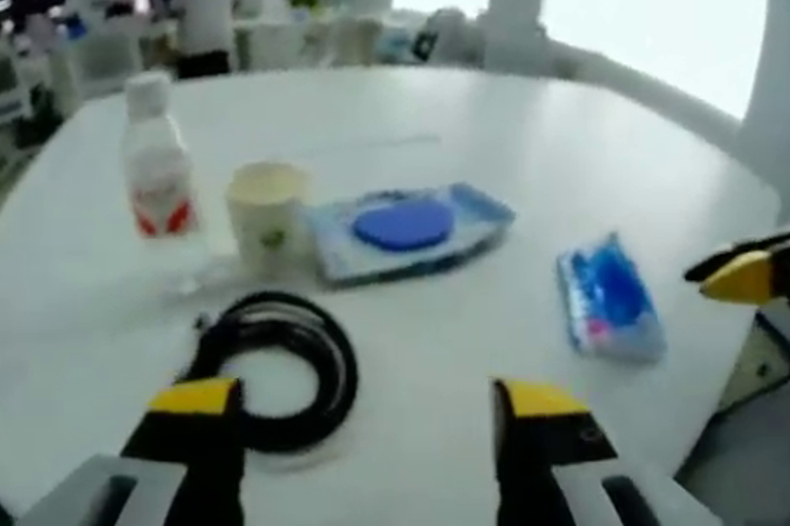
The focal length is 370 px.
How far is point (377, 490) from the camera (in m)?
0.170
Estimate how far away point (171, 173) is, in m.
0.226
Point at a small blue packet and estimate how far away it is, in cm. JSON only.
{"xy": [612, 316], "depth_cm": 25.8}
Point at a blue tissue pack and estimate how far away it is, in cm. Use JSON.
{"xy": [395, 234], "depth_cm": 35.3}
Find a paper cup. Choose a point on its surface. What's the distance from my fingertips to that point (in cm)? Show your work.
Where the fingertips would meet: pixel (356, 372), depth ≈ 12.4 cm
Paper cup: pixel (267, 190), depth ≈ 27.8 cm
Forward = object depth − fingertip depth = 27.8 − 12.4 = 15.4 cm
Right of the fingertips ≈ -7.2 cm
Down from the fingertips ≈ -8.0 cm
Total distance = √(forward² + right² + down²) = √(15.4² + (-7.2)² + (-8.0)²) = 18.8 cm
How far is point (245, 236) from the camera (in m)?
0.276
